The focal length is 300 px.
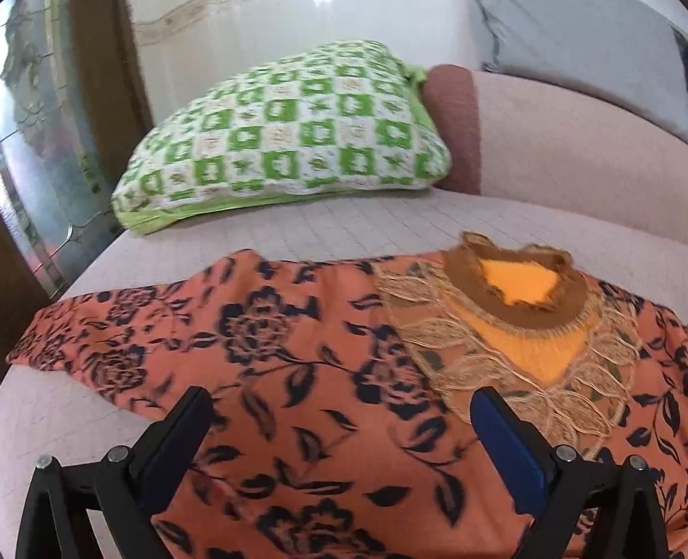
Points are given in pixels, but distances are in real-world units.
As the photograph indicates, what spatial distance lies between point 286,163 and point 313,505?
0.37 metres

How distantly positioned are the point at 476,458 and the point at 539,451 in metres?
0.10

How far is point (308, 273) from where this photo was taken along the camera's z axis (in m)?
0.26

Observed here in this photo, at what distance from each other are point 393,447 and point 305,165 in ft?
1.11

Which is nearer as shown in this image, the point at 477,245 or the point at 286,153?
the point at 477,245

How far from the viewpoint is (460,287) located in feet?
0.85

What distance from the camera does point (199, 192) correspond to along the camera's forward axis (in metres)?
0.38

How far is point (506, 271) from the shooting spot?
0.882ft

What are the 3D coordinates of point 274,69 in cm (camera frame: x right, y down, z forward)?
(-11.1, -34.6, 40.1)

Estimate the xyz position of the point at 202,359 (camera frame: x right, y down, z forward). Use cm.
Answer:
(-10.6, 5.8, 20.4)

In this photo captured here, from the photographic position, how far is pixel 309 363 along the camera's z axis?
19.6 cm

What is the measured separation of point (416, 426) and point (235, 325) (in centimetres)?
15.2

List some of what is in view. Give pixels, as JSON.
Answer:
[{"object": "leaded-glass door panel", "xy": [30, 159]}, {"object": "rounded pink backrest", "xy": [588, 159]}]

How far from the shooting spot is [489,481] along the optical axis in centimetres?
13.0

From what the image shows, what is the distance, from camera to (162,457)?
63mm

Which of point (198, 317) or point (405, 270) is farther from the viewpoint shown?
point (405, 270)

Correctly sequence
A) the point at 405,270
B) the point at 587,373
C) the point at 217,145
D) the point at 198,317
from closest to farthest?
the point at 587,373
the point at 198,317
the point at 405,270
the point at 217,145

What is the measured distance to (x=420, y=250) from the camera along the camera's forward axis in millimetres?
337
